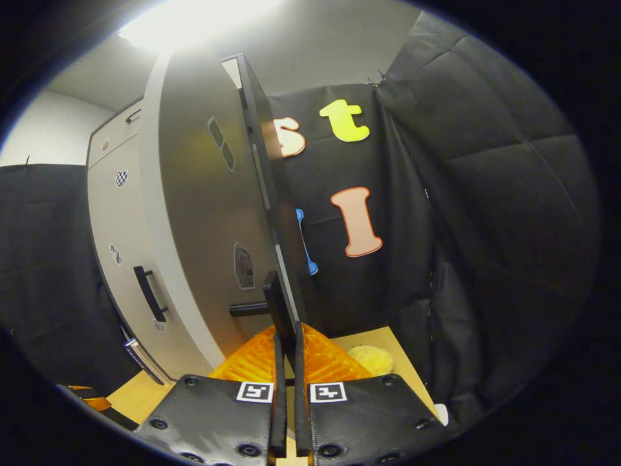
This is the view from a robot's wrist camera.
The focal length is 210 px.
nearer of the spot at (369, 274) and the spot at (156, 226) - The spot at (156, 226).
the spot at (168, 242) distance to camera - 8 cm.
excess range of the spot at (392, 334) relative to the spot at (271, 309) - 67 cm.
measured depth of the spot at (151, 355) - 38 cm.
the spot at (288, 259) range from camera - 32 cm.
estimated 3D distance, the spot at (151, 355) to the spot at (288, 259) - 58 cm.
